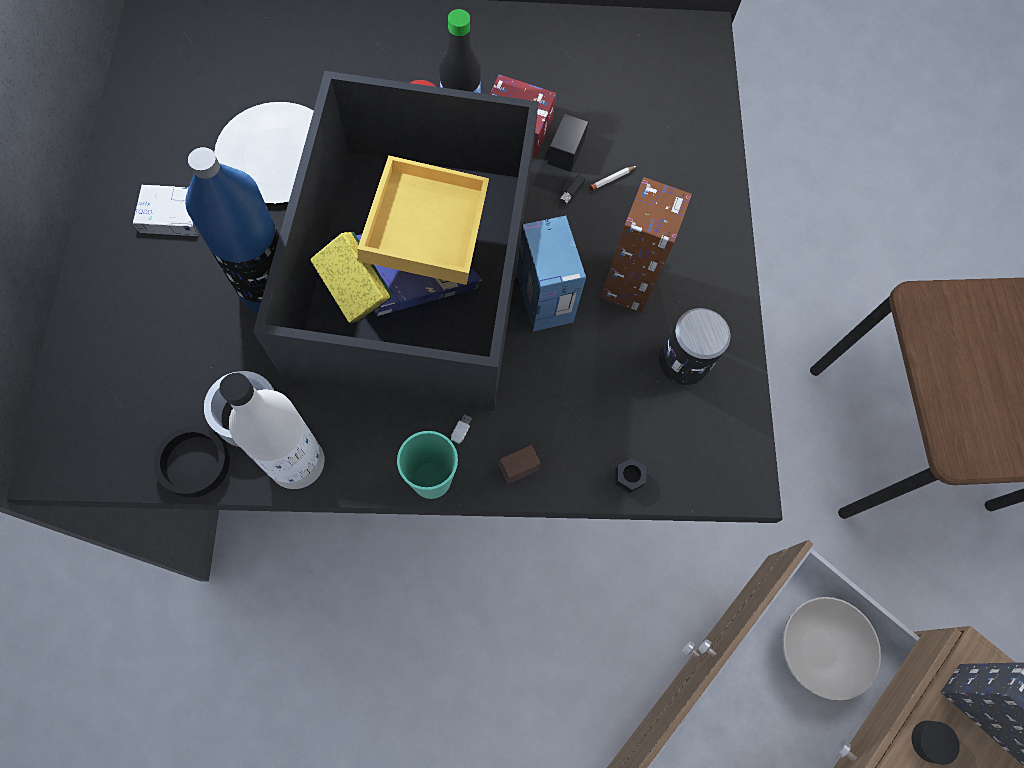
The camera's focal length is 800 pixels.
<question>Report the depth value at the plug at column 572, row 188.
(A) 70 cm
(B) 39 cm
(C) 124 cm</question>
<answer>C</answer>
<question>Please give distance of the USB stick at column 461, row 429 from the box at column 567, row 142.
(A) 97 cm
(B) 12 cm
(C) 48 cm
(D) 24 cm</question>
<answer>C</answer>
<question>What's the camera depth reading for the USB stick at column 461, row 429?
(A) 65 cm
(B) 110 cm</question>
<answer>B</answer>
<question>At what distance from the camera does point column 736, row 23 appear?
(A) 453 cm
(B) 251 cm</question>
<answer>B</answer>
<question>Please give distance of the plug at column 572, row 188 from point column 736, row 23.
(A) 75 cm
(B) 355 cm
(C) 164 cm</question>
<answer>C</answer>
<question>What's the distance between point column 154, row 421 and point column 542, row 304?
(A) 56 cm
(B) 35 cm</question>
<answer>A</answer>
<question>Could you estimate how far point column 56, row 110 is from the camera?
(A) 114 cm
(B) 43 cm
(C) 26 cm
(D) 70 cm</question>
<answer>A</answer>
